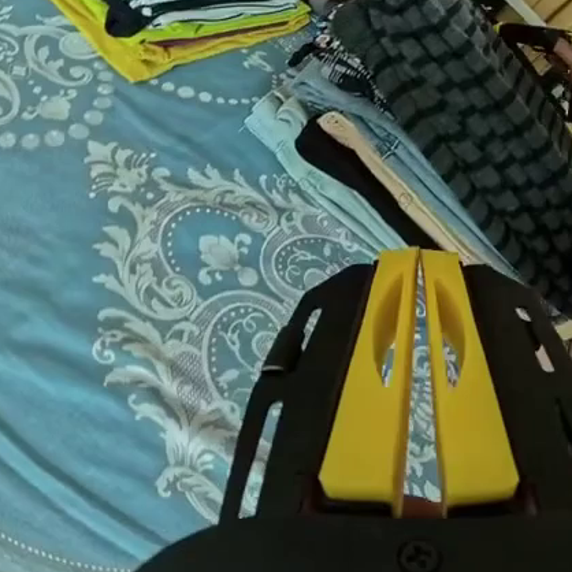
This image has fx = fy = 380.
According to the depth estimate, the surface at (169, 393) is 35.2 cm from the camera.
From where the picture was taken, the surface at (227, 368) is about 38.3 cm away.
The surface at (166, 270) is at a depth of 40.3 cm.
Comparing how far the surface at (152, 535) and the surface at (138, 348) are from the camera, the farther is the surface at (138, 348).
